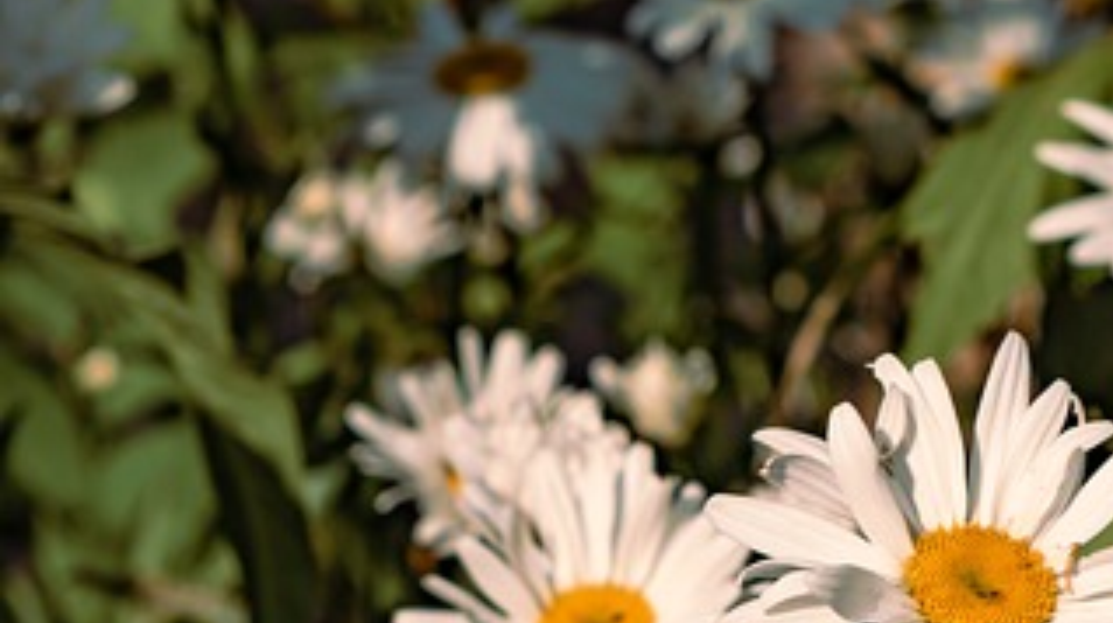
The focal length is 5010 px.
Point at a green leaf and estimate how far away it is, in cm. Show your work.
Position in the image: (992, 201)
Endpoints: (911, 351), (1104, 40)
Apparent size = sqrt((1104 - 911)**2 + (351 - 40)**2) = 366 px
Real size ~ 7.0 cm
Distance = focal length * real size / apparent size = 5010 * 7.0 / 366 = 95.8 cm
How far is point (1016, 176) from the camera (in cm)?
95.2
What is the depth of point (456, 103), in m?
1.105
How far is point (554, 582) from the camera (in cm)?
79.5
